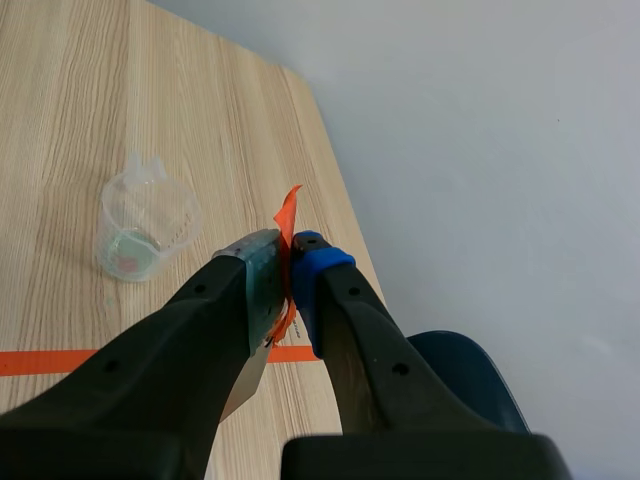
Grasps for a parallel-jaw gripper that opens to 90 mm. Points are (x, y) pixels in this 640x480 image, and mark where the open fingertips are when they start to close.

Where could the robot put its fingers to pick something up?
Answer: [[86, 198], [120, 213]]

